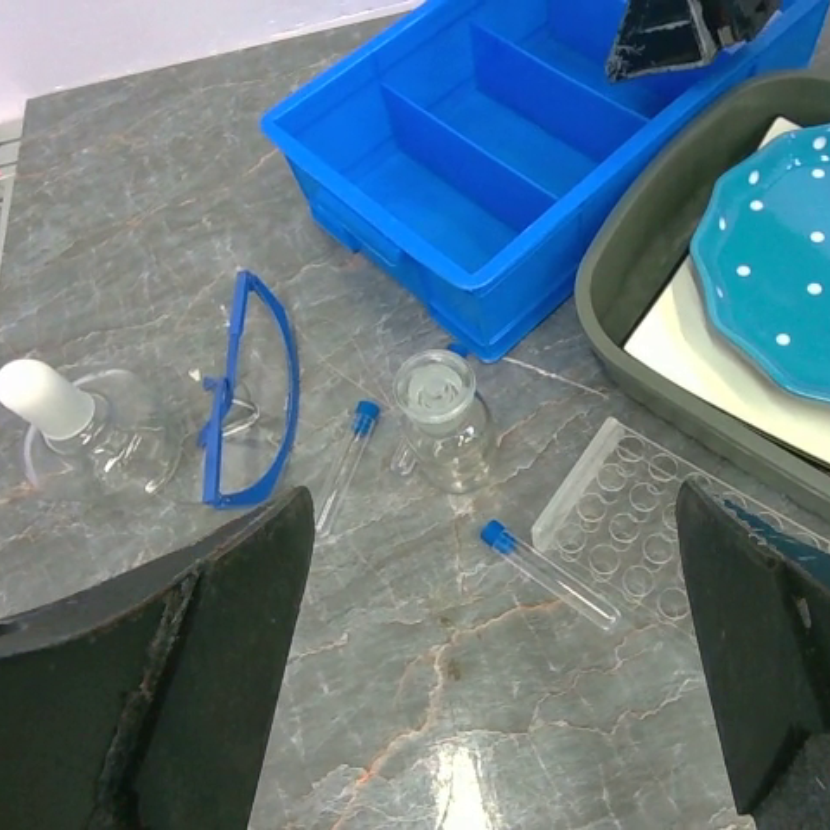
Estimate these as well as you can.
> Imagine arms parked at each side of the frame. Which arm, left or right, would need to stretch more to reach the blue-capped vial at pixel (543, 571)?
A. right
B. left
B
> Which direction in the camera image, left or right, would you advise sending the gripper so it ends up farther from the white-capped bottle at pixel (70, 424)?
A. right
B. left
A
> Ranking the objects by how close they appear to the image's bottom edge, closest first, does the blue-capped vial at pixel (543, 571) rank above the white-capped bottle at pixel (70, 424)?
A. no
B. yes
B
